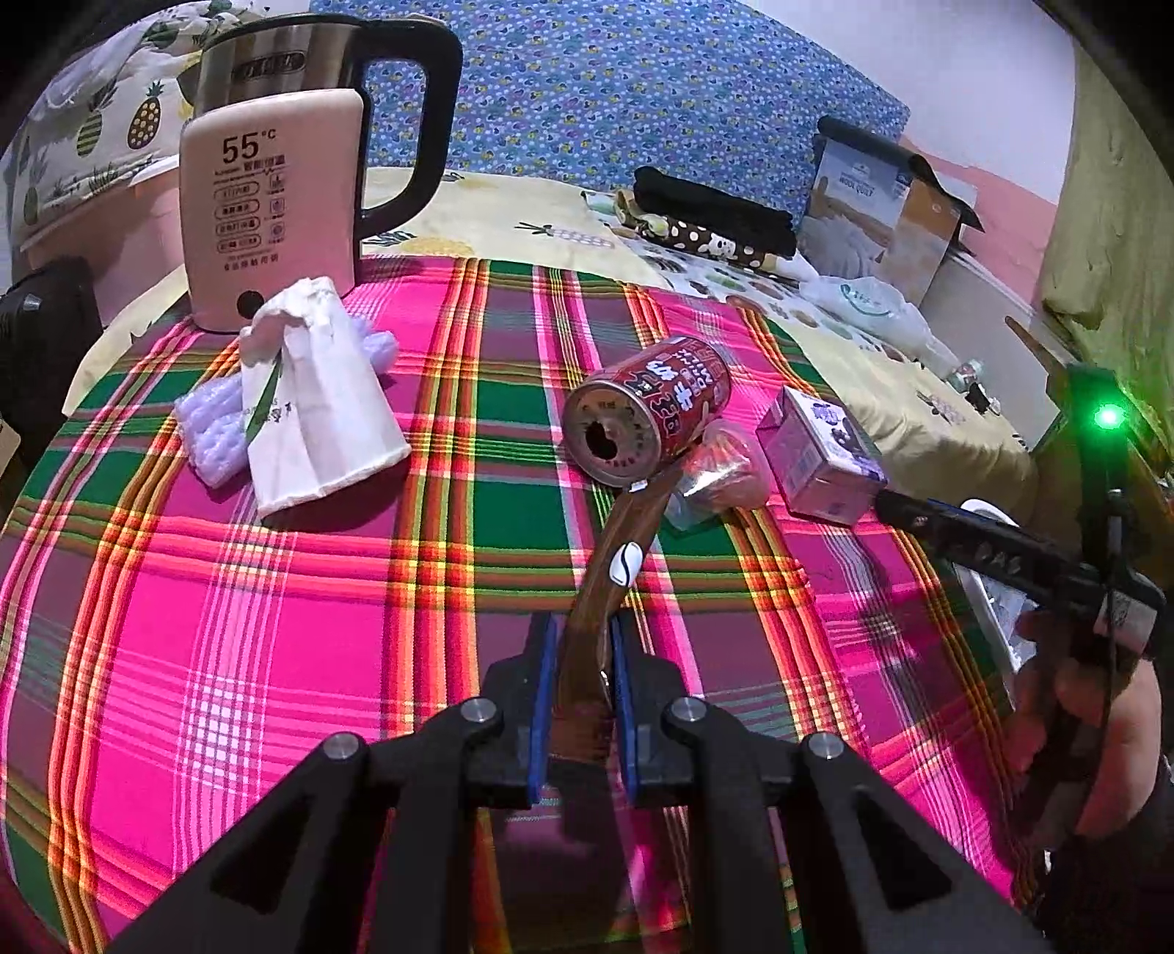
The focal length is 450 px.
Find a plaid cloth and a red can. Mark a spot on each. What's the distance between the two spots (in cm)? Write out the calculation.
Plaid cloth: at (250, 654), depth ~ 11.2 cm
Red can: at (637, 412), depth ~ 16.9 cm
Gap across the image ~ 15.3 cm
Depth gap = 16.9 - 11.2 = 5.7 cm
Straight-line distance = sqrt(gap across the image**2 + depth gap**2) = sqrt(15.3**2 + 5.7**2) = 16.3 cm
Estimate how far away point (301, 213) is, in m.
0.195
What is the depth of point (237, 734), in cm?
9.4
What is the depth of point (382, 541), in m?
0.155
